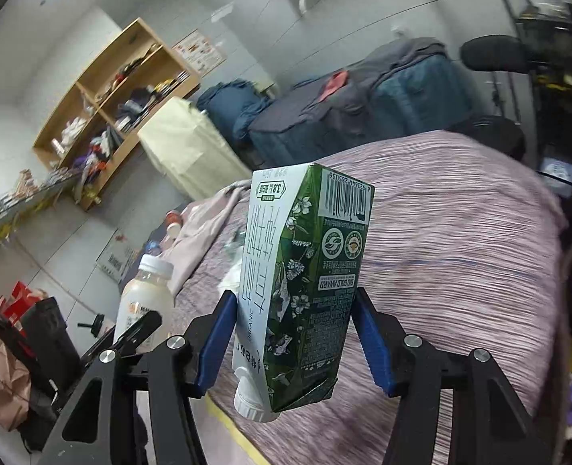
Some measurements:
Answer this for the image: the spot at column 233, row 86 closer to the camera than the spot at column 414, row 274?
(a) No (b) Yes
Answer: (a) No
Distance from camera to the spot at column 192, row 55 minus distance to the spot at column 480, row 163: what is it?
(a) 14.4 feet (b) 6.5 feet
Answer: (b) 6.5 feet
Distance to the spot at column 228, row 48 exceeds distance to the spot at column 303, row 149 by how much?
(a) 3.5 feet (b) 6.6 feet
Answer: (a) 3.5 feet
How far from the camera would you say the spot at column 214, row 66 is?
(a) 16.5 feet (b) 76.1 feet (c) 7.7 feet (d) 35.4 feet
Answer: (c) 7.7 feet
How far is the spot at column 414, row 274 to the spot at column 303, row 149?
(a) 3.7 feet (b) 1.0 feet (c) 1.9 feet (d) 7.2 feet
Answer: (a) 3.7 feet
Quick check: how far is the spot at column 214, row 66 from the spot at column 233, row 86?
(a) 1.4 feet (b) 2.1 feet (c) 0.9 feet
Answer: (a) 1.4 feet
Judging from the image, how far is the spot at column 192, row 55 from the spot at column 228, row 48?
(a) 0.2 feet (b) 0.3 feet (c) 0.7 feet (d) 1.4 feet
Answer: (d) 1.4 feet
